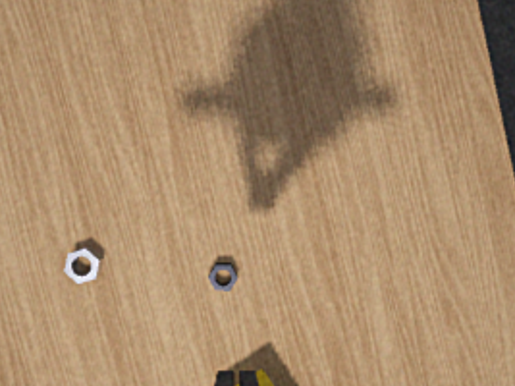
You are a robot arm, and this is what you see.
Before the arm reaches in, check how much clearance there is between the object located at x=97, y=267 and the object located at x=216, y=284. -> 3 inches.
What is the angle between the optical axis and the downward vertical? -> 4 degrees.
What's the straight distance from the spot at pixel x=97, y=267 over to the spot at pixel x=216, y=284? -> 3 inches.
